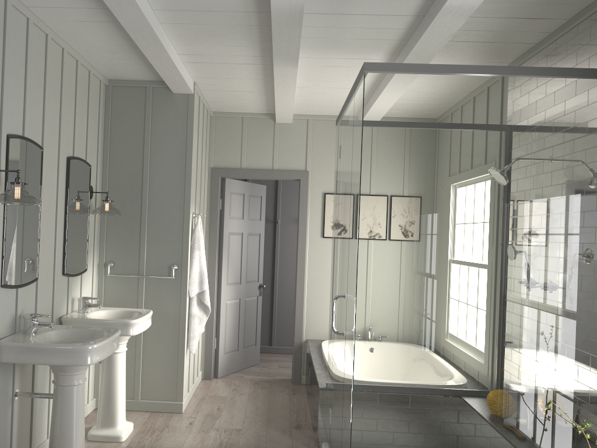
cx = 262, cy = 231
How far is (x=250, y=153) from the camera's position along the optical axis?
535 cm

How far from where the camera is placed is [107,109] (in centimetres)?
436

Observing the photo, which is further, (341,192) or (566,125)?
(341,192)

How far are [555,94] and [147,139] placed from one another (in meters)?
3.04

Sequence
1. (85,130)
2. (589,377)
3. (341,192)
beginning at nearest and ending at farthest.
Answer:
(589,377), (341,192), (85,130)

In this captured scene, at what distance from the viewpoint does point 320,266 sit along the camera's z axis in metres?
5.32

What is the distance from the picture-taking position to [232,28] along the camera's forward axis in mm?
3160

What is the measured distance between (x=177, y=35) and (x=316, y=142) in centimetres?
232

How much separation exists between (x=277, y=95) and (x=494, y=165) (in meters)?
2.26

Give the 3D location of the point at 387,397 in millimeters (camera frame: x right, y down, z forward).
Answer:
(592, 781, 2435)

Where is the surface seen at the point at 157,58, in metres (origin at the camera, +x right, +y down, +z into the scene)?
(-0.71, -1.17, 3.47)

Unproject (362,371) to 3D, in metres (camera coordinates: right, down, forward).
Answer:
(0.47, 0.66, 2.44)

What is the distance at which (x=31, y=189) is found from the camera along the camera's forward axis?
3095 mm

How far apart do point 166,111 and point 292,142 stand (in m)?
1.50

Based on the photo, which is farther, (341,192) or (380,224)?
(341,192)

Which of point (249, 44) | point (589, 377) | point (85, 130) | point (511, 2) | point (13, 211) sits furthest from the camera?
point (85, 130)

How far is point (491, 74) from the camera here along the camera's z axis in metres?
2.41

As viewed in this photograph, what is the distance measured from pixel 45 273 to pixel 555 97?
3.08 m

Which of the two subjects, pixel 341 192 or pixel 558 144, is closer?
pixel 558 144

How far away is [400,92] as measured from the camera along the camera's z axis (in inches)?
96.0

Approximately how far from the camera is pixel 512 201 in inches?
95.2

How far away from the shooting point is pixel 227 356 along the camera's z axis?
551 cm

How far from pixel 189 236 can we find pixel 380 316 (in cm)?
226
